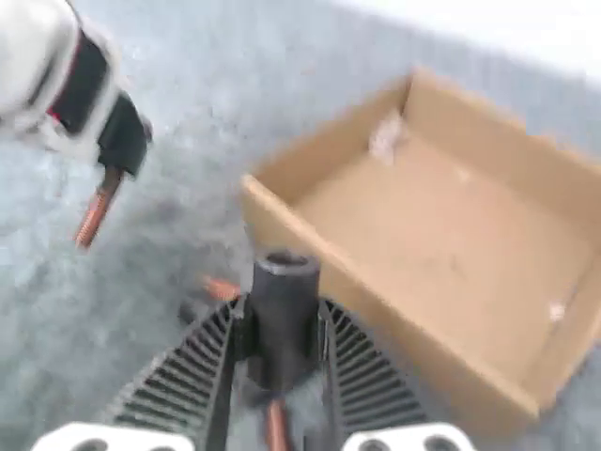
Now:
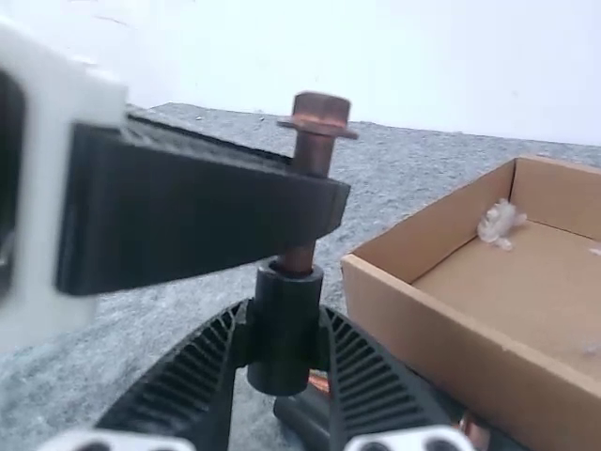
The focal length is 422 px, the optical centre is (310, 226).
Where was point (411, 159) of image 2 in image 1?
[325, 44]
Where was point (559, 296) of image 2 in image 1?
[419, 211]
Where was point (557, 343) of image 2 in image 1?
[407, 252]
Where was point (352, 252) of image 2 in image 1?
[253, 172]
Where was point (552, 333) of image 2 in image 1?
[406, 243]
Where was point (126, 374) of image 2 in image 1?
[39, 277]
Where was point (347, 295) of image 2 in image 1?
[244, 212]
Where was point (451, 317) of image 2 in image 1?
[321, 247]
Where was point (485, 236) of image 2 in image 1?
[373, 149]
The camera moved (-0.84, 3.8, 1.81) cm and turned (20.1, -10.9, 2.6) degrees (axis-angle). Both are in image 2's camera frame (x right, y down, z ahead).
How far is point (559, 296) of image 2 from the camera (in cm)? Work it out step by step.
Same point in image 1: (419, 211)
Lens distortion: small
With the camera's turn undone = (419, 211) rotated by (-20.1, 10.9, -2.6) degrees = (522, 361)
Disparity in y = 361 - 296 = 65 px
Pixels from centre = 361 - 226 = 135 px
Depth = (focal length × move down - pixels from centre × move ahead) / disparity = (422 × 3.8 - 135 × 1.81) / 65 = (1603.6 - 244.35) / 65 = 1359.25 / 65 = 20.9 cm
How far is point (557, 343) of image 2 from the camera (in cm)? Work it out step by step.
Same point in image 1: (407, 252)
Lens distortion: small
With the camera's turn undone = (407, 252) rotated by (-20.1, 10.9, -2.6) degrees = (516, 411)
Disparity in y = 411 - 343 = 68 px
Pixels from centre = 411 - 226 = 185 px
Depth = (focal length × move down - pixels from centre × move ahead) / disparity = (422 × 3.8 - 185 × 1.81) / 68 = (1603.6 - 334.85) / 68 = 1268.75 / 68 = 18.7 cm
